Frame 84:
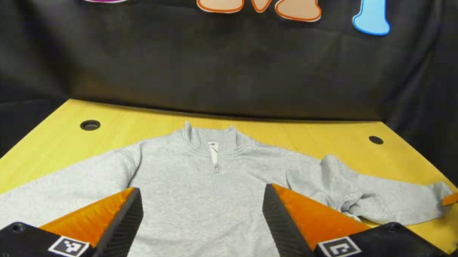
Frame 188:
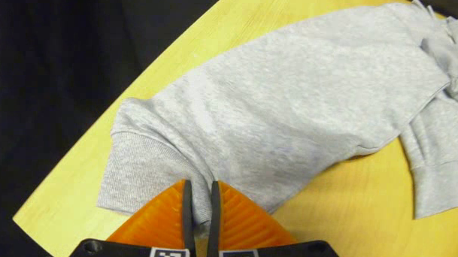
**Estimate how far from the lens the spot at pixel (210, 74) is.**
0.207 meters

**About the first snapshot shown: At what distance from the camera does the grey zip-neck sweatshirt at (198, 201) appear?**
0.379 meters

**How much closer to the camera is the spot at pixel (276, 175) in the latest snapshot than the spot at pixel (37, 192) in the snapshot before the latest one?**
0.143 meters

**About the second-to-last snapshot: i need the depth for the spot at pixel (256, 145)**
0.529 meters

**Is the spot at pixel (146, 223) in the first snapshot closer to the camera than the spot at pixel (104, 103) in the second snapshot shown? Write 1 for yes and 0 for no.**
1

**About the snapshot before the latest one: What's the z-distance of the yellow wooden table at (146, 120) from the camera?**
0.578 meters

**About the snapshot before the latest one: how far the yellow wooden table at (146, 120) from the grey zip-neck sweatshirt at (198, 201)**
0.300 meters

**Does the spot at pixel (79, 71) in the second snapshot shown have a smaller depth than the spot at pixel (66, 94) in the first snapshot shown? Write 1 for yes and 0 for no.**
1

